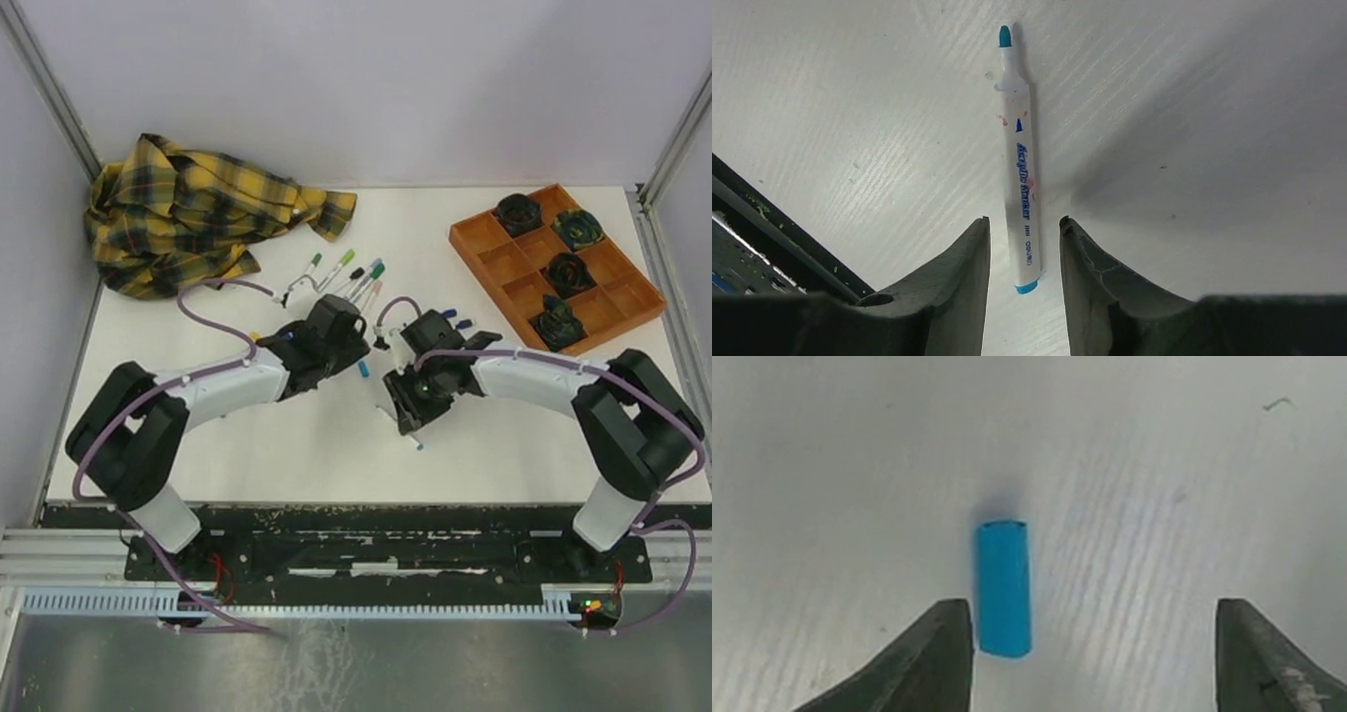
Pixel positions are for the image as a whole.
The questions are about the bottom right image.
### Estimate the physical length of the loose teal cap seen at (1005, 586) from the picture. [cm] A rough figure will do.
3

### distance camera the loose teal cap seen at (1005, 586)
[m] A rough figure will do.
0.20

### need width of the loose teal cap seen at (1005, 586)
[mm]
13

